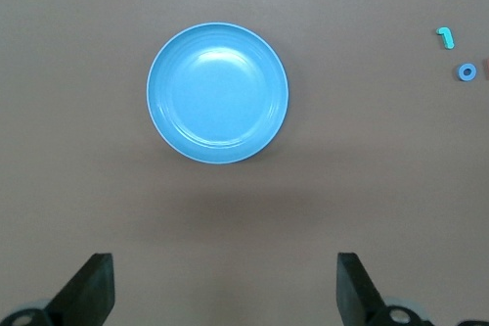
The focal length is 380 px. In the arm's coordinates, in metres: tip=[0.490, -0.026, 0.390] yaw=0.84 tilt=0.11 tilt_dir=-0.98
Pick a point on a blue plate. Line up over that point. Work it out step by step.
Blue plate: pixel (218, 88)
Spot straight below the gripper: (250, 109)
Offset right in the image: about -0.045 m
Offset up in the image: about 0.031 m
Image right, in the arm's axes = (cos(yaw), sin(yaw)) = (cos(0.84), sin(0.84)) = (0.667, 0.745)
Image up, in the arm's axes = (-sin(yaw), cos(yaw)) = (-0.745, 0.667)
Move = offset right * image right + offset up * image up = -0.045 * (0.667, 0.745) + 0.031 * (-0.745, 0.667) = (-0.053, -0.013) m
Target = tip + move = (0.490, -0.026) + (-0.053, -0.013) = (0.437, -0.039) m
Length of the move = sqrt((-0.053)^2 + (-0.013)^2) = 0.055 m
Lined up before the move (within 0.02 m)? 0.055 >= 0.02, so no
